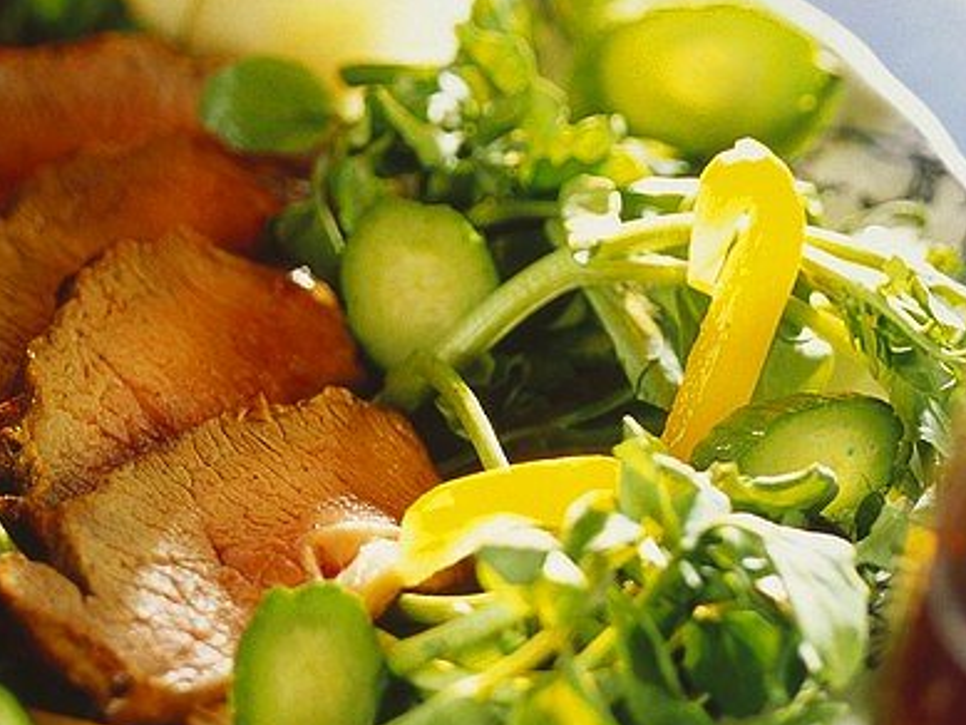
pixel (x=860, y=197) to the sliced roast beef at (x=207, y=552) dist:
124 mm.
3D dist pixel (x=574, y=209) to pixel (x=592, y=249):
13 mm.
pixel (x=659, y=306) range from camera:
575 mm.
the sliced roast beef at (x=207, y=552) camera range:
544 mm.
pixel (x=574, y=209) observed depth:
584 mm.
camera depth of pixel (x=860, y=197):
614 mm.
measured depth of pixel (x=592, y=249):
574 mm.
